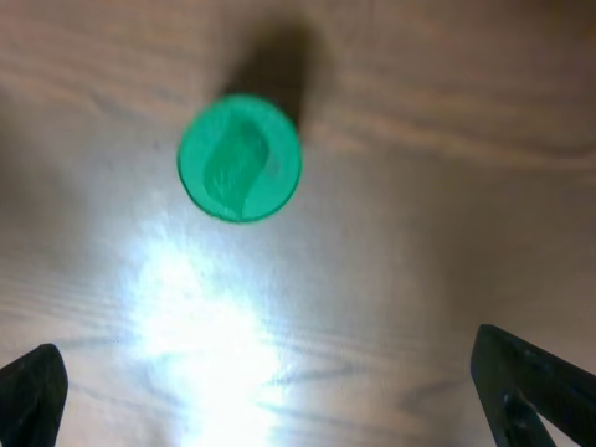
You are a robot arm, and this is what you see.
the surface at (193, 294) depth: 0.320 meters
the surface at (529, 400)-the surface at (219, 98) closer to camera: the surface at (529, 400)
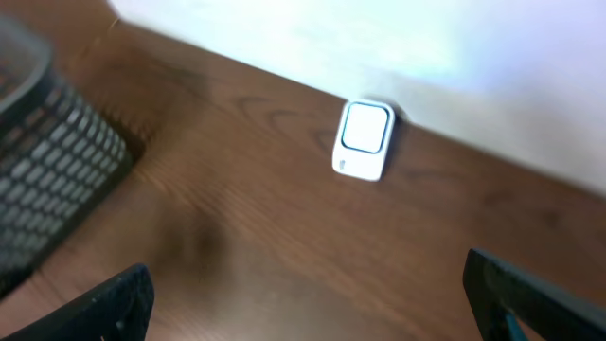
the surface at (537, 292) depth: 0.067 meters
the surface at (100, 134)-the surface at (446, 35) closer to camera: the surface at (446, 35)
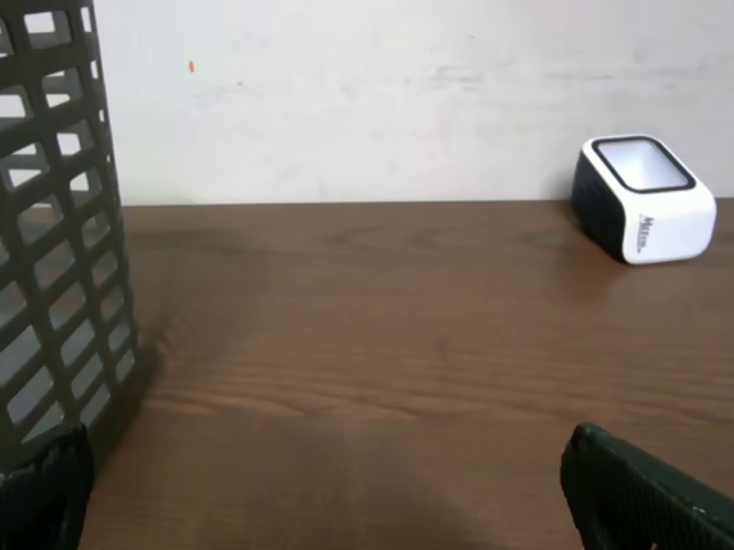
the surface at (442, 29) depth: 0.529 meters
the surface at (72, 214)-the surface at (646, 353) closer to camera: the surface at (72, 214)
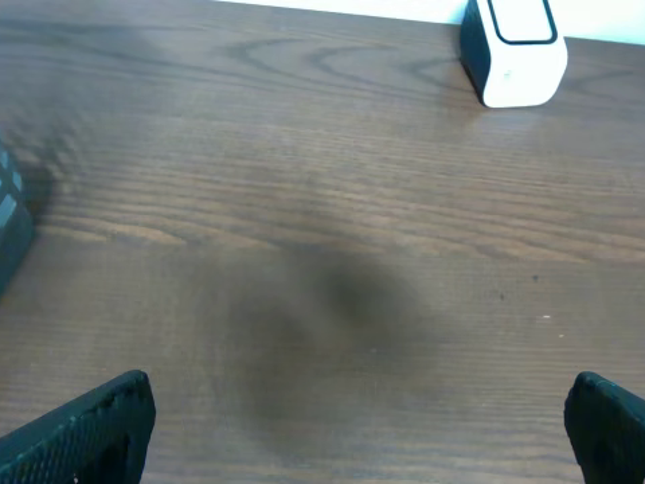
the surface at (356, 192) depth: 0.395 meters
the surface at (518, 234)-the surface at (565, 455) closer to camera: the surface at (565, 455)
